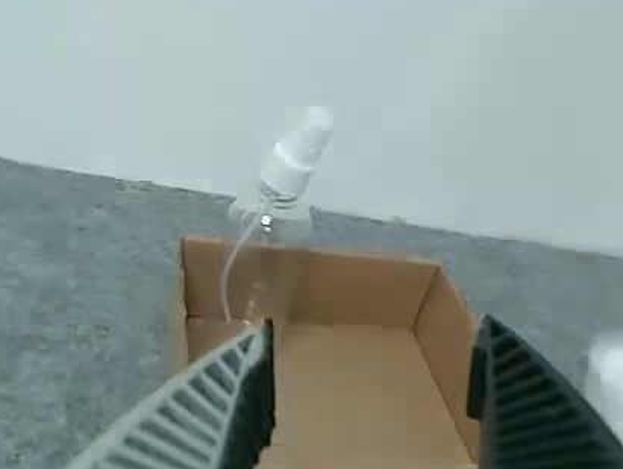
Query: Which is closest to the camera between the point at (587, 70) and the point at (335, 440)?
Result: The point at (335, 440)
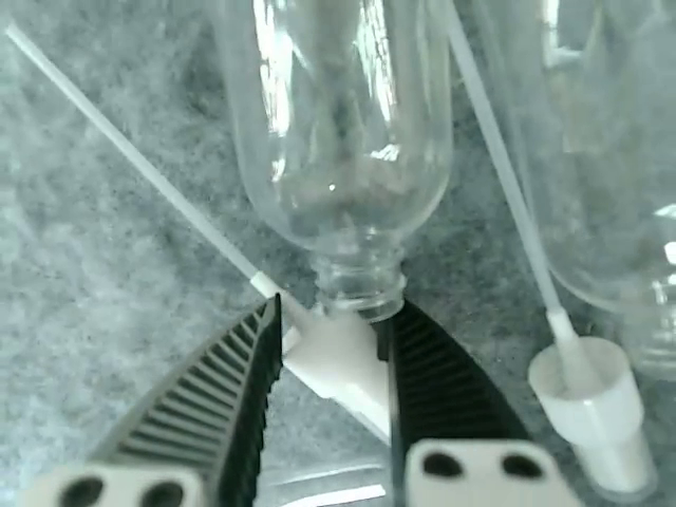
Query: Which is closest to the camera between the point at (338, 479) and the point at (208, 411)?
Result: The point at (208, 411)
